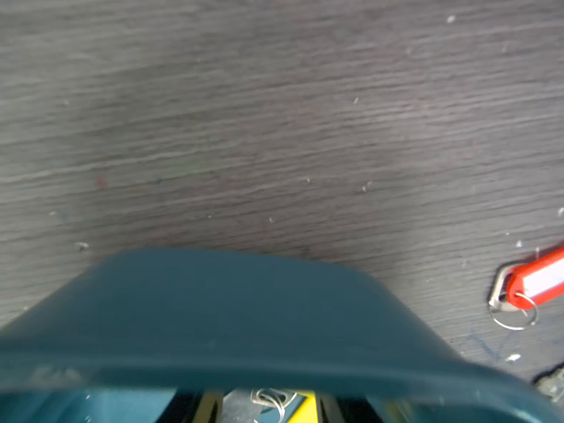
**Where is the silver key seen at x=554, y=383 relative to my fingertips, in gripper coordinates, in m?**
Shift 0.157 m right, 0.051 m down and 0.022 m forward.

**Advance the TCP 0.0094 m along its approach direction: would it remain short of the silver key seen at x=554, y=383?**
Yes.

